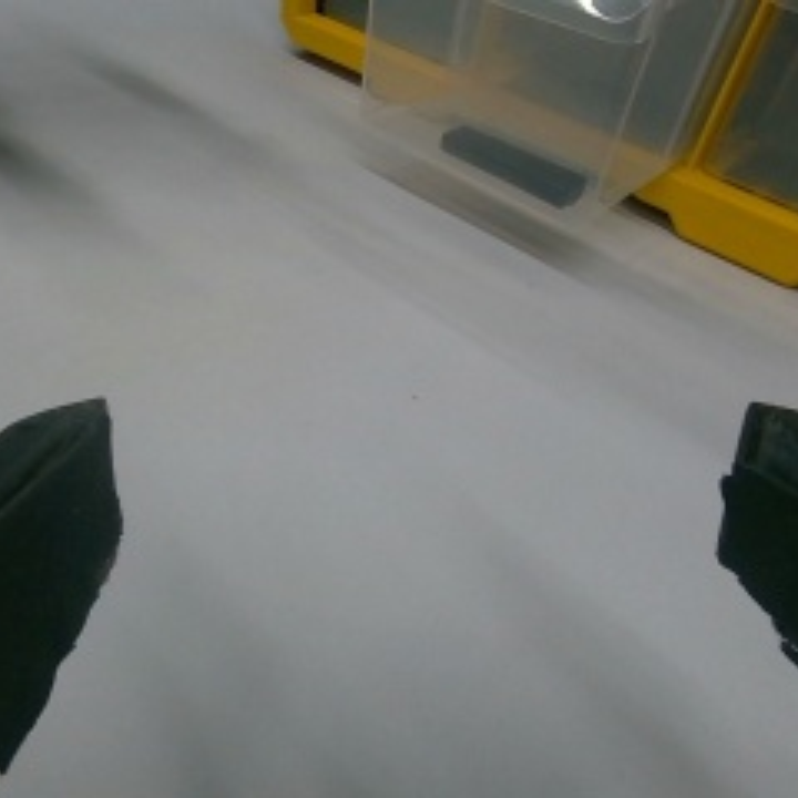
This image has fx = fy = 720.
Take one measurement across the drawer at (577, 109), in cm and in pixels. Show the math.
Real span ≈ 13.1 cm
Opposite edges: (377, 109), (703, 109)
Span in pixels = 703 − 377 = 326 px
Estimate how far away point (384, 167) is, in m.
0.341
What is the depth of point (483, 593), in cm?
17.9
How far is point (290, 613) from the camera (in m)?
0.170
